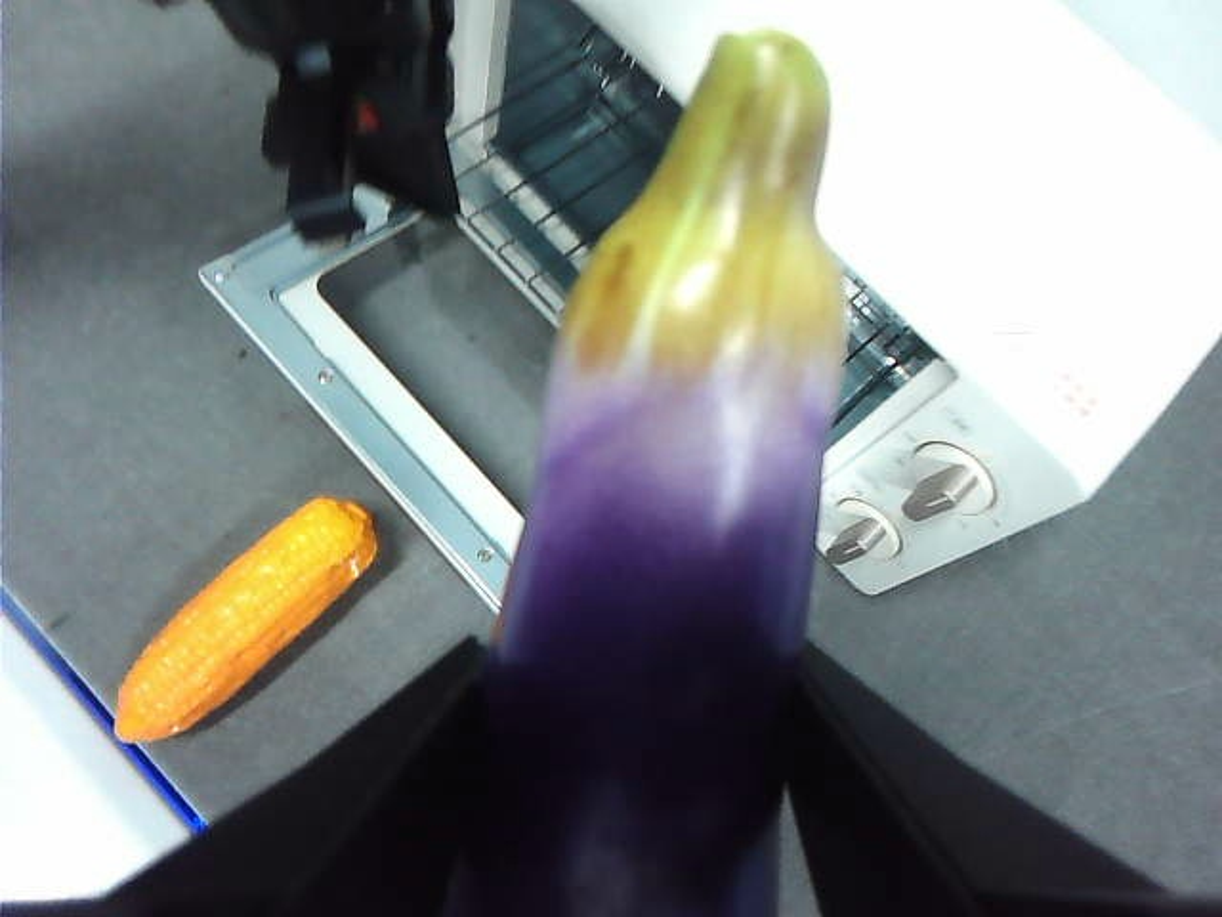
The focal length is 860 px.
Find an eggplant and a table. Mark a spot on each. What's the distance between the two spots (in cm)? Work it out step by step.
Eggplant: at (678, 480), depth ≈ 9.5 cm
Table: at (155, 440), depth ≈ 44.1 cm
Offset in the image plane ≈ 24.6 cm
Depth offset = 44.1 - 9.5 = 34.6 cm
Total distance = √(offset in the image plane² + depth offset²) = √(24.6² + 34.6²) = 42.5 cm
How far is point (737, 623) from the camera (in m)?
0.09
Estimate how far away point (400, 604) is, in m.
0.44
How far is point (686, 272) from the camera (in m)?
0.10
